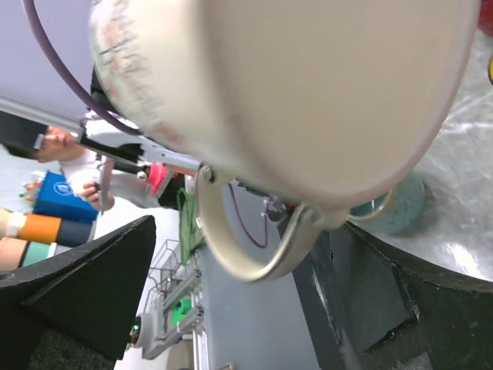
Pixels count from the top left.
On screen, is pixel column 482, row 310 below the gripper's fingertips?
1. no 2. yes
2.

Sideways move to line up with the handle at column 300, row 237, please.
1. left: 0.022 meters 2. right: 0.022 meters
2.

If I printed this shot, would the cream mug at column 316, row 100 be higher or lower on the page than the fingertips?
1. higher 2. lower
1.

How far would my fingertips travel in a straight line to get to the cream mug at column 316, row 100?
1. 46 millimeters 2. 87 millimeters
2.

